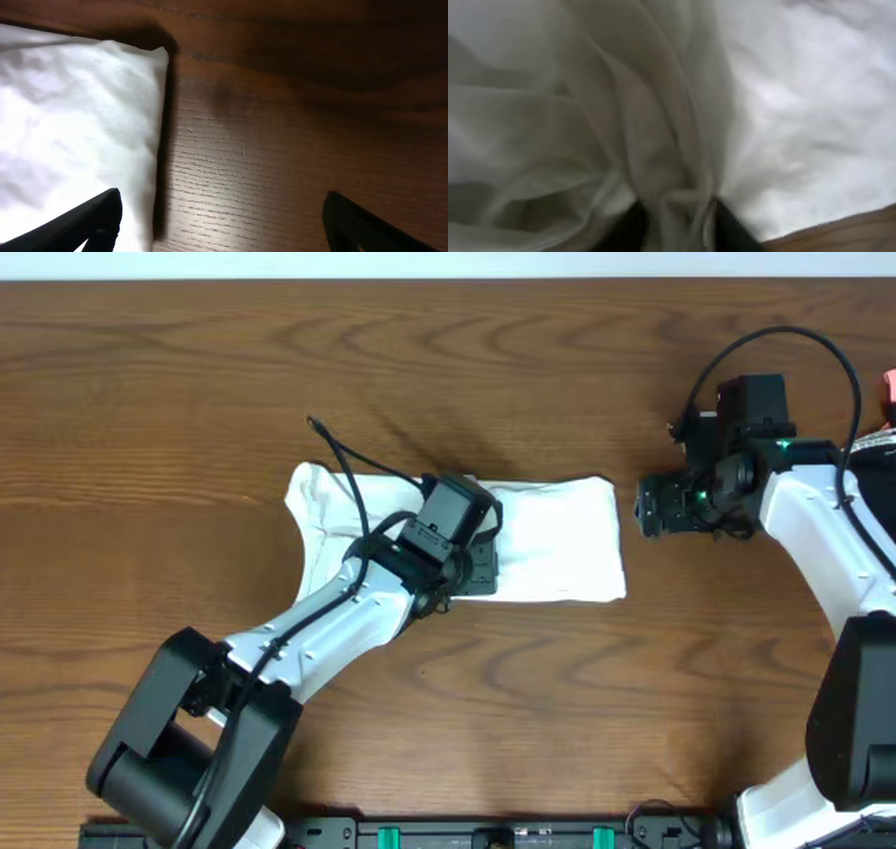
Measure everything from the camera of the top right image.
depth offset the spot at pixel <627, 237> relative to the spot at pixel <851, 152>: -8.6 centimetres
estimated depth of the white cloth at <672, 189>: 11.6 centimetres
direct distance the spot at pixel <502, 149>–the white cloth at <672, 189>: 8.0 centimetres
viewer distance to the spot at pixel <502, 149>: 10.1 centimetres
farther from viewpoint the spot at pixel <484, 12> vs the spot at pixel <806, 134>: The spot at pixel <806, 134>
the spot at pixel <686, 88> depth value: 11.7 centimetres
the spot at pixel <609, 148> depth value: 11.0 centimetres
